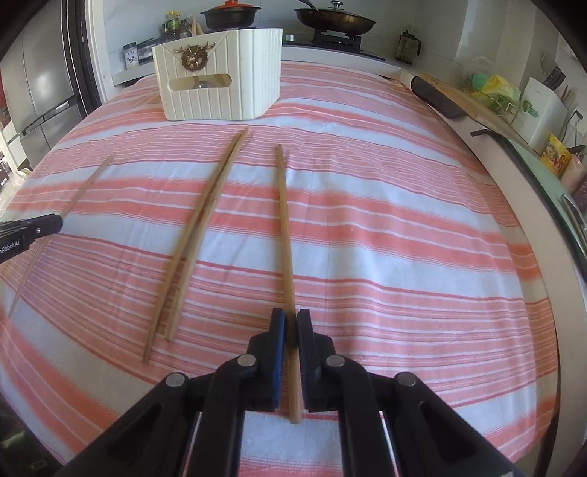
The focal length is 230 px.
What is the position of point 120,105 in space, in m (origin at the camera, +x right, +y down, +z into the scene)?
(-0.393, -0.317, 0.353)

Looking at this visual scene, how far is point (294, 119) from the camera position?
27.2 centimetres

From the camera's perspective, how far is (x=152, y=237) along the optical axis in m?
0.15

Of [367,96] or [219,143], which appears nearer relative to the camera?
[219,143]

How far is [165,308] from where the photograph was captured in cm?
12.0

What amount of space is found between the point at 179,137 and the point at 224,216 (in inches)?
6.10

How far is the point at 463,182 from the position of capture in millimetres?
233

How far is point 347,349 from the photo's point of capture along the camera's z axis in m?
0.11

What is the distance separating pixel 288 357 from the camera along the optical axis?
0.11m

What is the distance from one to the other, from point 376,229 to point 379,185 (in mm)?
58

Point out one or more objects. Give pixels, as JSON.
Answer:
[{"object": "orange-red lid", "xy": [230, 5]}]

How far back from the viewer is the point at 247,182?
0.631 feet

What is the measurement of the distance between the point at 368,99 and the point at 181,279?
0.42 metres

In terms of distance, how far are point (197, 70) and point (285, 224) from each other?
0.761 feet

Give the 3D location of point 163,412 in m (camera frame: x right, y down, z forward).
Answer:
(-0.038, 0.049, 0.044)

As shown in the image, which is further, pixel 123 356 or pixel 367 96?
pixel 367 96

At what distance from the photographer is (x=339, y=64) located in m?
0.55

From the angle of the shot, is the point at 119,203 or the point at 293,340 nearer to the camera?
the point at 293,340
